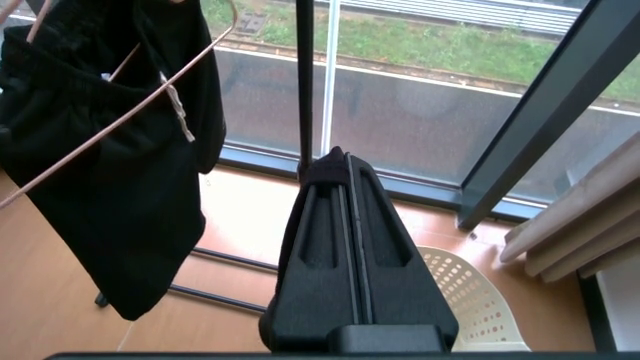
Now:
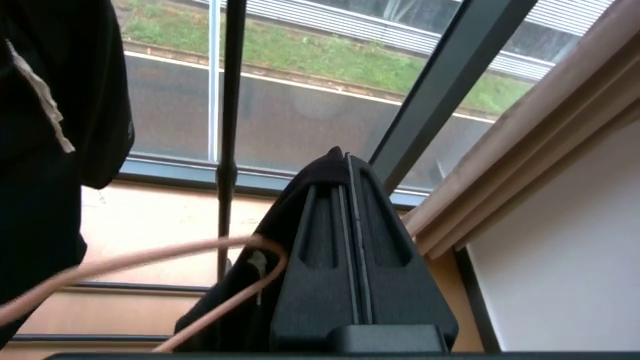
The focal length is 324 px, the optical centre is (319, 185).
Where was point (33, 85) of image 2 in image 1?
[168, 91]
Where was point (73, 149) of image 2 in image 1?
[193, 139]
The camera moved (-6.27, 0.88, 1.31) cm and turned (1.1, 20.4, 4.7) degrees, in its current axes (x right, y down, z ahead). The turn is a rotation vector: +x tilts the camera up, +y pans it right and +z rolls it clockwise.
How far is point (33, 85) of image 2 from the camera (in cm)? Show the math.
In image 1: (168, 91)
Lens distortion: too large to triangulate
Depth by eye ≈ 33.5 cm
